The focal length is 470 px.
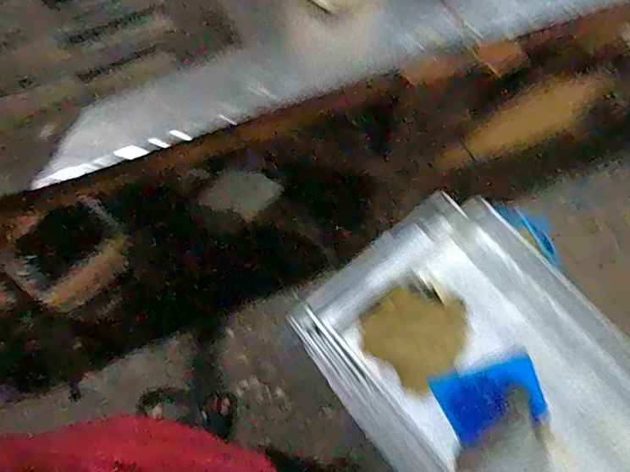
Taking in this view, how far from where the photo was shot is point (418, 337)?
2.719 ft

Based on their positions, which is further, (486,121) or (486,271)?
(486,121)

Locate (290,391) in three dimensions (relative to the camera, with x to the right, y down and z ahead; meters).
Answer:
(-0.074, 0.479, 1.458)

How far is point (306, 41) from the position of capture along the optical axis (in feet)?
2.858

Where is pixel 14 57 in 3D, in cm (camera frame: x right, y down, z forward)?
(-42.4, -25.3, 66.9)

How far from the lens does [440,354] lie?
0.805 m

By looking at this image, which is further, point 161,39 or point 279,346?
point 279,346

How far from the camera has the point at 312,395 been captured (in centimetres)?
144.7

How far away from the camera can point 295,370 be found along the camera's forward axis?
1.468m

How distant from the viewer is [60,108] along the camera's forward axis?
75.2 centimetres

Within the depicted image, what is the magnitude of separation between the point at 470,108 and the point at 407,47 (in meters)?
0.252

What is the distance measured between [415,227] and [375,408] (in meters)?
0.378

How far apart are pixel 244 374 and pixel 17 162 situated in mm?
926

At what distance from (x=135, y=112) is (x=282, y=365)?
0.939m

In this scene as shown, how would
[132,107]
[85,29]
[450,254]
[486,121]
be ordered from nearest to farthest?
[85,29]
[132,107]
[450,254]
[486,121]

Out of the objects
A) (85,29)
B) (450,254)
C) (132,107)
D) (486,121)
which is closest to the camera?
(85,29)

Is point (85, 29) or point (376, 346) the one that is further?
point (376, 346)

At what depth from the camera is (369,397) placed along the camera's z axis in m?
0.971

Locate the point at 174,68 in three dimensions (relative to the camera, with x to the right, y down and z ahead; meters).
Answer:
(-0.231, -0.275, 0.775)

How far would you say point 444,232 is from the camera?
2.884 feet

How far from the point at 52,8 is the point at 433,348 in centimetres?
77.1

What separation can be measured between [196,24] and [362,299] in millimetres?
542

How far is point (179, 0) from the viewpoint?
0.712 meters
